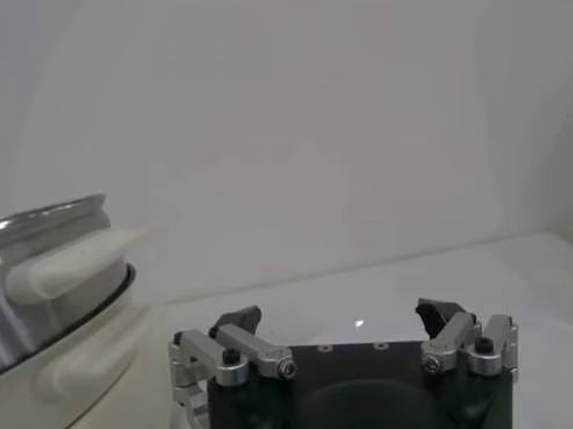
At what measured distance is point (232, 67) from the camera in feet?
1.819

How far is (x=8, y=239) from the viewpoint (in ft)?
0.808

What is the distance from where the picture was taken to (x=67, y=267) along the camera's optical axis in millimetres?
242

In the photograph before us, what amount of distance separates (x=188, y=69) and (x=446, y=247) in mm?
470

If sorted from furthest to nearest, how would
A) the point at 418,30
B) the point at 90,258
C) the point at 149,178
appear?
the point at 149,178, the point at 418,30, the point at 90,258

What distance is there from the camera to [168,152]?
605mm

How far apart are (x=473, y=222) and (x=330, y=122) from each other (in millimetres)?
266

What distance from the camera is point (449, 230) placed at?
577 millimetres

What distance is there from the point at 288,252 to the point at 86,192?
338 mm

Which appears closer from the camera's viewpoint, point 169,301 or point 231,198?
point 231,198

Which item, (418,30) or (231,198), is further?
(231,198)

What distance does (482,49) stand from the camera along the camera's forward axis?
1.630 ft

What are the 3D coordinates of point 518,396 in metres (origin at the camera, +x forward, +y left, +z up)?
(0.273, -0.176, -0.139)

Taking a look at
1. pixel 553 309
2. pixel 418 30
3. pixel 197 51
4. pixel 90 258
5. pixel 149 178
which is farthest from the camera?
pixel 149 178

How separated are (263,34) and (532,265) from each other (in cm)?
47.3

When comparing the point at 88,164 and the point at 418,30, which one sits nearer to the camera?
the point at 418,30

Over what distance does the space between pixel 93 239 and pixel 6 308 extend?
66mm

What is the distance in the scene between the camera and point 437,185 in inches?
22.04

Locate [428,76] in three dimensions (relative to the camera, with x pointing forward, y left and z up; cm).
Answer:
(51.7, -19.7, 19.1)

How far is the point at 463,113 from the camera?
52.4 centimetres

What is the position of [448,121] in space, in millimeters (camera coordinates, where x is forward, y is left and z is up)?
(530, -231, 132)

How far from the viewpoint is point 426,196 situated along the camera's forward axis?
0.567m

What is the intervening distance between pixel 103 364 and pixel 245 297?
37.4 centimetres
